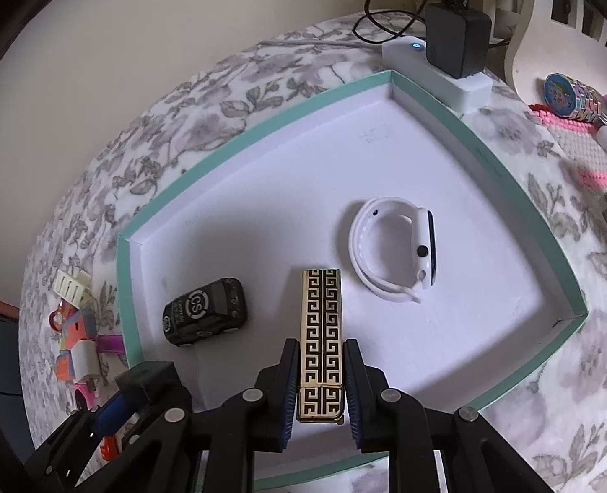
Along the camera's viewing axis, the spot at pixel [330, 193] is 7.0 inches out.
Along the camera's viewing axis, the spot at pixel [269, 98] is 9.8 inches out.
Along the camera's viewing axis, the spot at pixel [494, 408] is 3.8 inches out.
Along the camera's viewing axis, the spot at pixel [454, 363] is 4.6 inches out.
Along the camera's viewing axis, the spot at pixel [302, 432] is 5.0 inches out.
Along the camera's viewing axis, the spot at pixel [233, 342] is 6.4 inches out.
